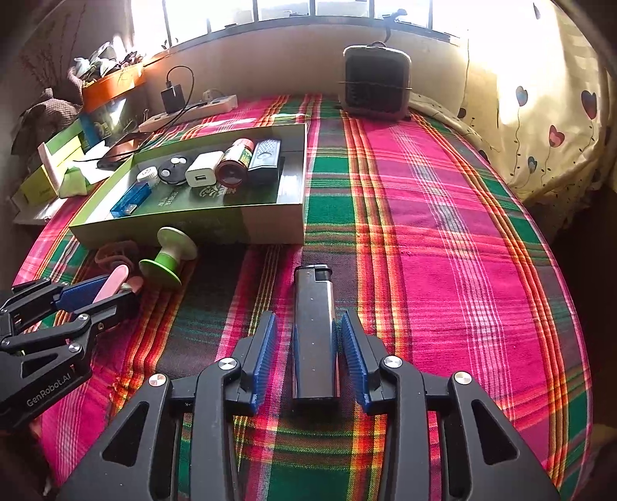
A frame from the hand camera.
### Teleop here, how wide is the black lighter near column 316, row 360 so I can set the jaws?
2.2 centimeters

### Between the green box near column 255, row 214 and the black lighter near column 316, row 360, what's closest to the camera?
the black lighter

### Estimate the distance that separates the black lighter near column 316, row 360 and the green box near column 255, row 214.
9.0 centimeters

